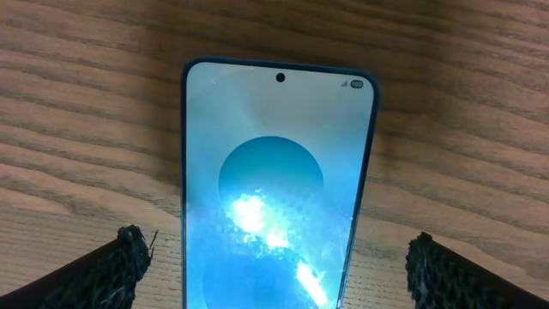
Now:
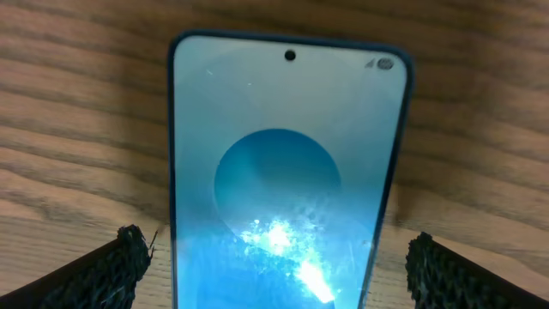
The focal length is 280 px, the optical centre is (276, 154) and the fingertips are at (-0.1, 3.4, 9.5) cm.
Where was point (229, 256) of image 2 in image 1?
[230, 243]
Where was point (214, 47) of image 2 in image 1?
[220, 71]
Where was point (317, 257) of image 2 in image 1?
[305, 243]
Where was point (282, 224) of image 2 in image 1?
[276, 215]
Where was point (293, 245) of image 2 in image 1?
[285, 233]
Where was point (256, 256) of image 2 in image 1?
[254, 243]
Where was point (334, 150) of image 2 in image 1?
[317, 154]
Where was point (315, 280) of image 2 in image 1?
[303, 263]
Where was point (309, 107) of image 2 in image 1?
[296, 119]
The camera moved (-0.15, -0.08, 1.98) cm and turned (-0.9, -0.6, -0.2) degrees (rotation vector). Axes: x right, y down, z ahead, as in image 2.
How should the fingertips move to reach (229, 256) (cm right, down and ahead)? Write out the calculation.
Same point in image 1: (230, 243)
Lens distortion: small
With the camera's turn undone = (230, 243) rotated by (0.9, 0.6, 0.2) degrees = (233, 238)
Disparity in y = 238 - 256 = -18 px
Pixels from centre = 238 - 154 = 84 px
Depth = (focal length * move down - pixels from centre * move ahead) / disparity = (280 * (-0.08) - 84 * 1.98) / (-18) = (-22.4 - 166.32) / (-18) = -188.72 / (-18) = 10.5 cm
Right of the camera = (x - centre x) * depth / focal length = (229 - 276) * 10.5 / 280 = -1.8 cm
Down from the camera = (y - centre y) * depth / focal length = (256 - 154) * 10.5 / 280 = 3.8 cm
From the fingertips = (right, down, depth) - fingertips = (-1.8, 3.8, 10.5) - (-0.1, 3.4, 9.5) = (-1.7, 0.4, 1.0) cm
Between the fingers? maybe
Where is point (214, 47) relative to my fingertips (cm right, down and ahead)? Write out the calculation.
Same point in image 1: (220, 71)
Lens distortion: small
With the camera's turn undone = (220, 71) rotated by (0.9, 0.6, 0.2) degrees = (223, 66)
Disparity in y = 66 - 47 = 19 px
Pixels from centre = 66 - 154 = -88 px
Depth = (focal length * move down - pixels from centre * move ahead) / disparity = (280 * (-0.08) - (-88) * 1.98) / 19 = (-22.4 - (-174.24)) / 19 = 151.84 / 19 = 8.0 cm
Right of the camera = (x - centre x) * depth / focal length = (214 - 276) * 8.0 / 280 = -1.8 cm
Down from the camera = (y - centre y) * depth / focal length = (47 - 154) * 8.0 / 280 = -3.1 cm
From the fingertips = (right, down, depth) - fingertips = (-1.8, -3.1, 8.0) - (-0.1, 3.4, 9.5) = (-1.7, -6.5, -1.5) cm
Between the fingers? no
